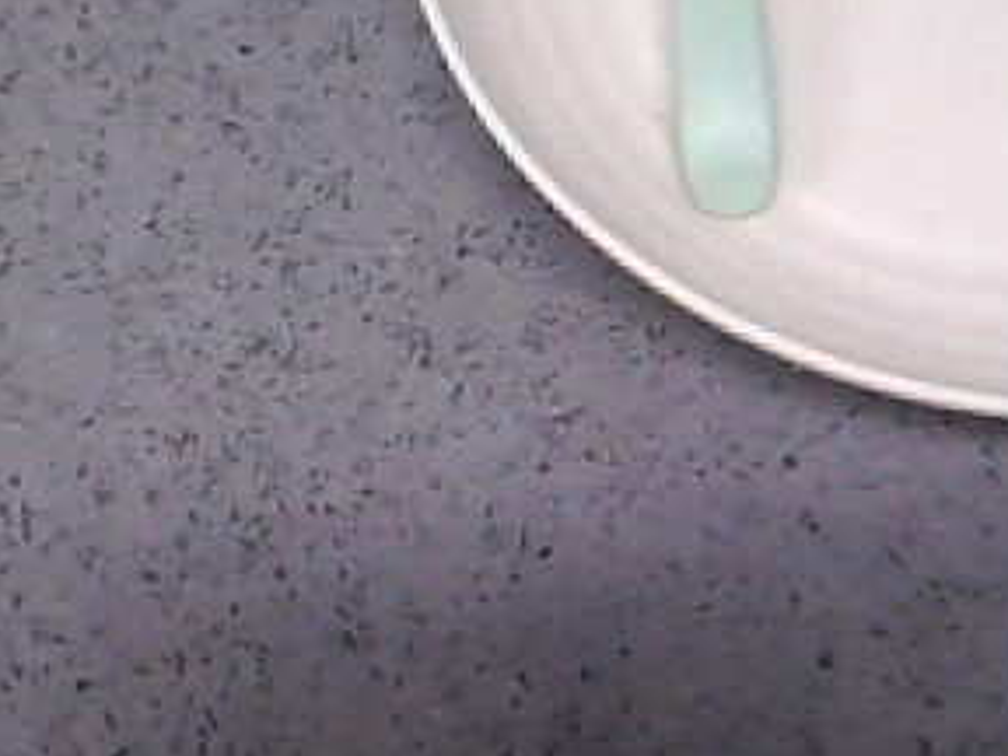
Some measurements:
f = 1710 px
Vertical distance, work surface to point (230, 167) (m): 0.000
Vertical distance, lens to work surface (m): 0.273
